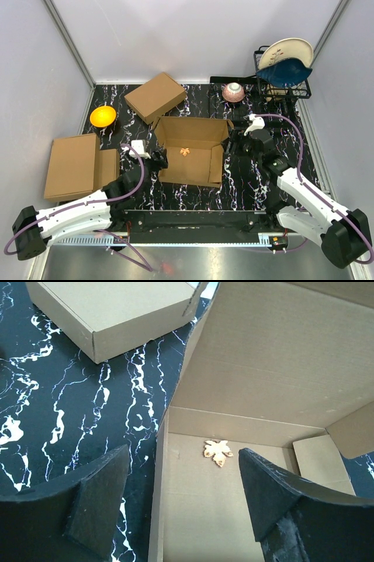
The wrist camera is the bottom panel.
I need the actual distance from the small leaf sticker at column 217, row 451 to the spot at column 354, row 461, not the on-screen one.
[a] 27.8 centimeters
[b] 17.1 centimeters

a

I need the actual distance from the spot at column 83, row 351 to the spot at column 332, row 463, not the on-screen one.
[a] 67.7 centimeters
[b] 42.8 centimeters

b

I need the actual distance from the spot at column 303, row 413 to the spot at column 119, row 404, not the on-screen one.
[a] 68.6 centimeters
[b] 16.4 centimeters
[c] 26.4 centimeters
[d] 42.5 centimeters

c

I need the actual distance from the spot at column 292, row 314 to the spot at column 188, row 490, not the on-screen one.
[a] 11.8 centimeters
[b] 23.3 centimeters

b

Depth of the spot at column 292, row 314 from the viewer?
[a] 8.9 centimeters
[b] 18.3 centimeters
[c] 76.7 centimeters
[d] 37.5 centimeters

b

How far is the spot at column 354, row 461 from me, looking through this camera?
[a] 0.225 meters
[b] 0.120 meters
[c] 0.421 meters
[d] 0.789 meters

c

